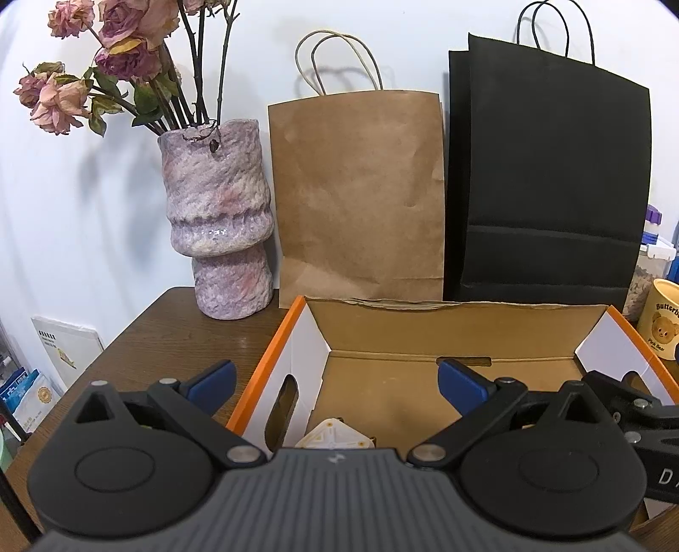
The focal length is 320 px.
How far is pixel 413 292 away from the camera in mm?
372

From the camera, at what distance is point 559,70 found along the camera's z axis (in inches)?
8.32

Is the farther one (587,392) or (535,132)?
(535,132)

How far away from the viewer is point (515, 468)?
4.8cm

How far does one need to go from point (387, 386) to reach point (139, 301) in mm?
545

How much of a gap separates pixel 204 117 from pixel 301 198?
15.3 centimetres

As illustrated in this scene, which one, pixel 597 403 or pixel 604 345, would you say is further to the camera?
pixel 604 345

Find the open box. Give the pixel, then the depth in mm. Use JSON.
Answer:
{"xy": [425, 382], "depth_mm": 285}

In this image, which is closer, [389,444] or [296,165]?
[389,444]

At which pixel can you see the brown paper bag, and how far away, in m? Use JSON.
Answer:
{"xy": [357, 191], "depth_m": 0.349}

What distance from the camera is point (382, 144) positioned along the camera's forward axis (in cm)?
32.6

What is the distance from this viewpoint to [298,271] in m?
0.412

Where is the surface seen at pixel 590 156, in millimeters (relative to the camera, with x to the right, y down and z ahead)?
(275, -138, 241)

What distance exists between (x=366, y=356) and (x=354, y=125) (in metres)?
0.253

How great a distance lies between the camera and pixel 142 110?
0.916 ft

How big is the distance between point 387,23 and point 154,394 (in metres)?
0.448

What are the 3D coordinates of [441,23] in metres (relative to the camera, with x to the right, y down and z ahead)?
(0.135, -0.337, 0.292)

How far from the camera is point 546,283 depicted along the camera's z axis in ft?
1.029

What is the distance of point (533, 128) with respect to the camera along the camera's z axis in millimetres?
247
